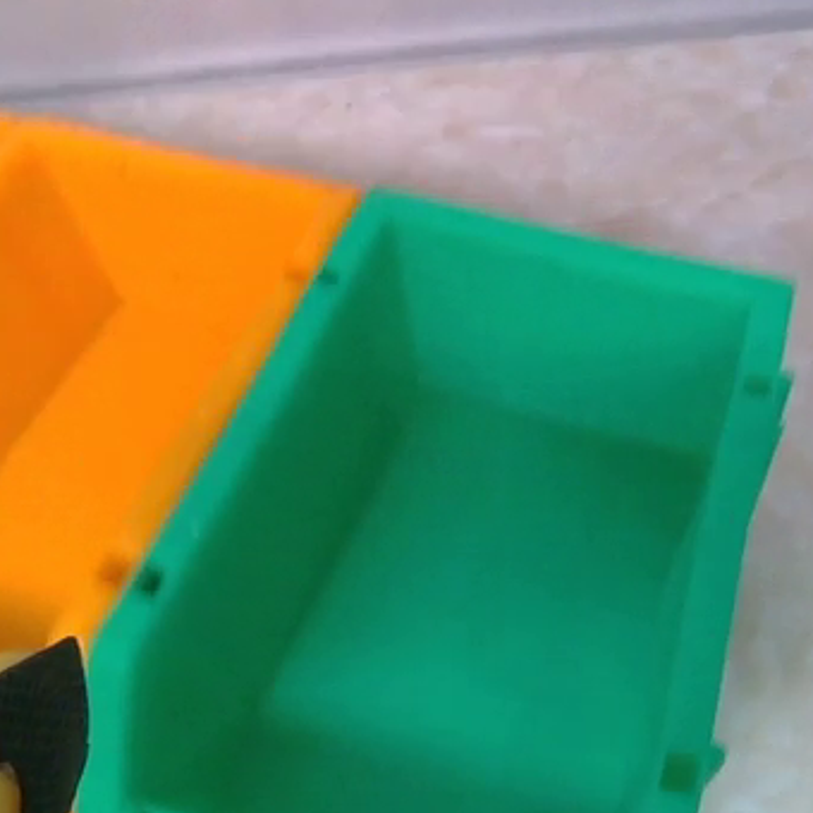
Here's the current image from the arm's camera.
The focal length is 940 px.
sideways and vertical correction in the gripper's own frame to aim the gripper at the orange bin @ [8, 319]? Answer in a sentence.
Aligning the claw with the orange bin @ [8, 319] in the gripper's own frame takes 15.6 cm to the left and 4.9 cm down.
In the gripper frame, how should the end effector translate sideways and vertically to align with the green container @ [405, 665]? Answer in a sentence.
Aligning the claw with the green container @ [405, 665] in the end effector's frame takes 2.8 cm to the left and 12.3 cm down.
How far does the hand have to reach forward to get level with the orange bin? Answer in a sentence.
The remaining forward travel before the fingers are even with the orange bin is 20.0 cm.
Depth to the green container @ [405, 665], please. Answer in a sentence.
From where the picture was taken, the green container is about 26.2 cm away.
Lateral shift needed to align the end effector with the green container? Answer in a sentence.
To be in line with the green container, the fingertips should slide 2.8 cm to the left.
